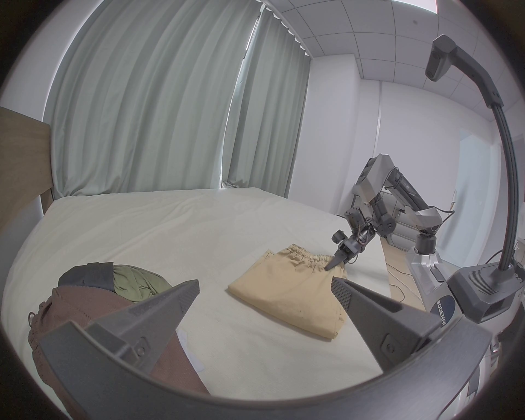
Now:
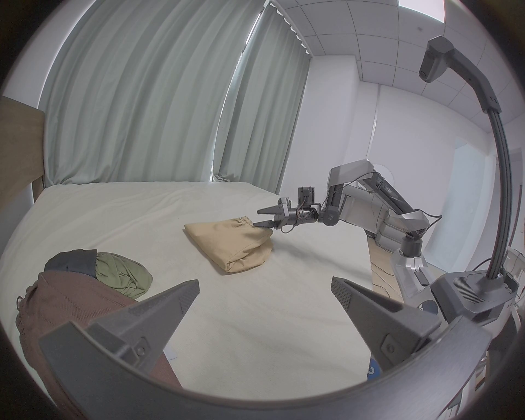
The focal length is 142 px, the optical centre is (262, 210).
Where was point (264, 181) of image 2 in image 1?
[273, 185]
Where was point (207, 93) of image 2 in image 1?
[212, 101]
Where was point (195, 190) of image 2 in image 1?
[206, 198]
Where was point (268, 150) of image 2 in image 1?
[275, 154]
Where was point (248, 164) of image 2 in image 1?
[256, 169]
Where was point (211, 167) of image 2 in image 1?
[220, 174]
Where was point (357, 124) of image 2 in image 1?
[361, 122]
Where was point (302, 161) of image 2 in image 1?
[309, 163]
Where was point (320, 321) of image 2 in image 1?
[343, 324]
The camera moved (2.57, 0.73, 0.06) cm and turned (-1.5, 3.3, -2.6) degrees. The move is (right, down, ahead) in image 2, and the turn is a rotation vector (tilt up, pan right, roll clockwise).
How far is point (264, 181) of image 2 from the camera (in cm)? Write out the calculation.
Match in image 1: (273, 185)
Lens distortion: small
With the camera's turn undone = (273, 185) rotated by (1.5, -3.3, 2.6) degrees = (266, 182)
Shift in x = 266 - 264 = 2 px, too small to triangulate
Estimated depth ≈ 210.5 cm
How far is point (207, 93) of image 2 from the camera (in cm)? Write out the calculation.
Match in image 1: (212, 101)
Lens distortion: too large to triangulate
Estimated depth ≈ 97.4 cm
